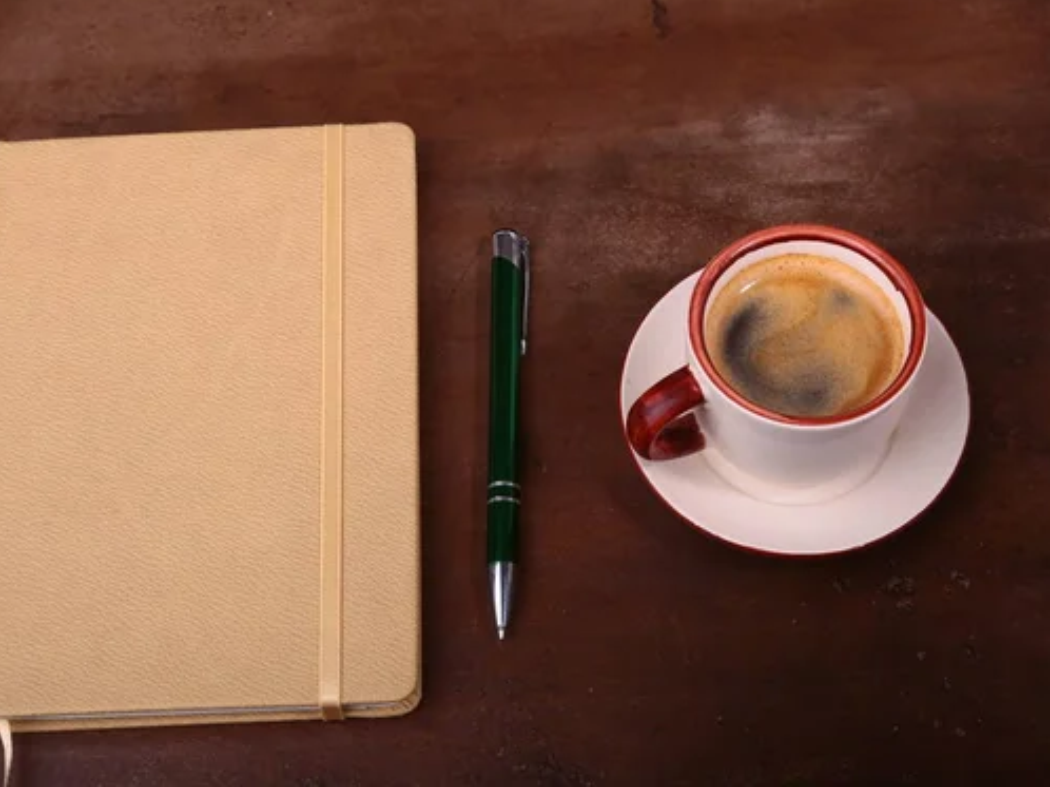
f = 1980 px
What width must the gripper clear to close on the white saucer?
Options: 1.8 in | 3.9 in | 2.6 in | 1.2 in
3.9 in
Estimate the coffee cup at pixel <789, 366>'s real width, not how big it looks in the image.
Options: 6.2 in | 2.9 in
2.9 in
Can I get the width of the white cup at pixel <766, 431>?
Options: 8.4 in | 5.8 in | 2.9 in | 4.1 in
2.9 in
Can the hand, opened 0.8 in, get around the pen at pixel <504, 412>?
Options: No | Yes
Yes
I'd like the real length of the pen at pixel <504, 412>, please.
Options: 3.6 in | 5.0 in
5.0 in
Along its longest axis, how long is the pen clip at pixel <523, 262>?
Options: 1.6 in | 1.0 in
1.6 in
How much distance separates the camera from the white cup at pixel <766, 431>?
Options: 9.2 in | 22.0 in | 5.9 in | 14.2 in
22.0 in
